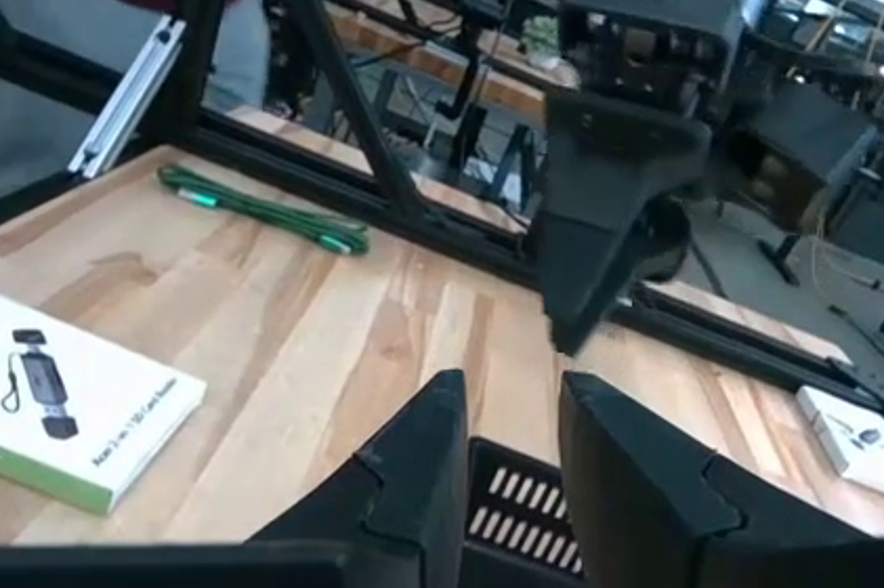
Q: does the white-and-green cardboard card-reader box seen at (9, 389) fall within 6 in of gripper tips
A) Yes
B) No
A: B)
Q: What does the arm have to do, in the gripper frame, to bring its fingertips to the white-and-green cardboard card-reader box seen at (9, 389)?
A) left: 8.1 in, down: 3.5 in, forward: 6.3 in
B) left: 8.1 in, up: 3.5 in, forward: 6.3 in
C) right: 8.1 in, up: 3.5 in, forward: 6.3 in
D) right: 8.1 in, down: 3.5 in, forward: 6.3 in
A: A)
